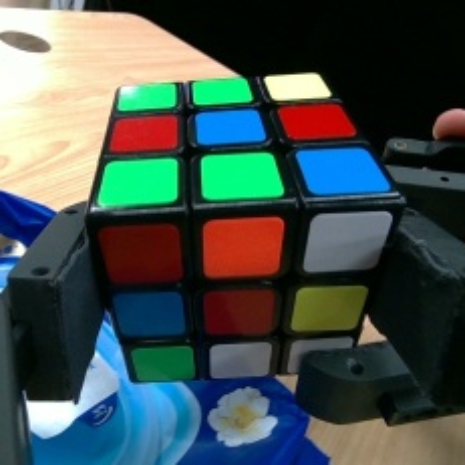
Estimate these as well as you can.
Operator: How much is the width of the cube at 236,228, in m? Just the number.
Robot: 0.056
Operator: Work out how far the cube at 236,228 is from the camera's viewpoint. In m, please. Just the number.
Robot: 0.078
